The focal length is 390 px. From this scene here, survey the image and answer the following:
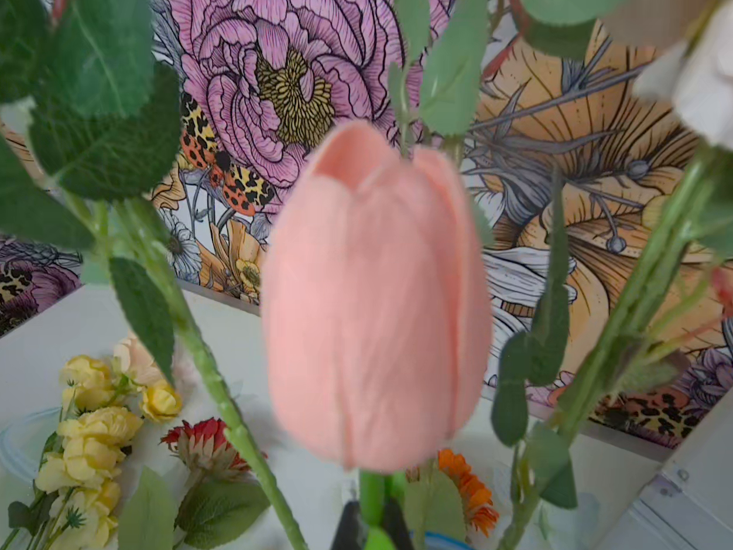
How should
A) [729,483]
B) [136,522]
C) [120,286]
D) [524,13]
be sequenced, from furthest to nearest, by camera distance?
[136,522], [729,483], [524,13], [120,286]

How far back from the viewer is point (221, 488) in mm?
379

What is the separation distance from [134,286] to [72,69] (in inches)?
1.77

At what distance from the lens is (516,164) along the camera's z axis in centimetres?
36.3

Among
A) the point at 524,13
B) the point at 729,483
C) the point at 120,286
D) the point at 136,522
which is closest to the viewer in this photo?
the point at 120,286

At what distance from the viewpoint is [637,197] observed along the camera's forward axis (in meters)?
0.33

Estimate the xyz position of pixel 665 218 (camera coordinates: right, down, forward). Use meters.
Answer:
(0.086, -0.015, 0.112)

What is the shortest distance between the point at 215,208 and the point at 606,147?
18.69 inches

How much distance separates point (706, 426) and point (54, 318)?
0.79m

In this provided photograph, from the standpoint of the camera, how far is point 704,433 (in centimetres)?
26.4

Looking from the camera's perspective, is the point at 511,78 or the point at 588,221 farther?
the point at 588,221

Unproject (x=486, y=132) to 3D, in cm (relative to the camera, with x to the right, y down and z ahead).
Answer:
(10.9, -11.9, 36.0)

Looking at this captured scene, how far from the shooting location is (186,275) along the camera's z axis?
2.233 feet

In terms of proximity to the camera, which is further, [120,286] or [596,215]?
[596,215]

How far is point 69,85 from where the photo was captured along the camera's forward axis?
77mm

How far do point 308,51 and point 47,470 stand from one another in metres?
0.44

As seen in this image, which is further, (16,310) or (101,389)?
(16,310)

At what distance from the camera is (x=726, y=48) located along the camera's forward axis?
80 millimetres

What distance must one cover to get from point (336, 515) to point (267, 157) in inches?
14.74

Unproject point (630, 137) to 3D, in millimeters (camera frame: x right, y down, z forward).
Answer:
(211, -101, 316)

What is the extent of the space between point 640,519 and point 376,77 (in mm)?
391

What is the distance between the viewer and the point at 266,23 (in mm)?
393

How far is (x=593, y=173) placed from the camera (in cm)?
33.9
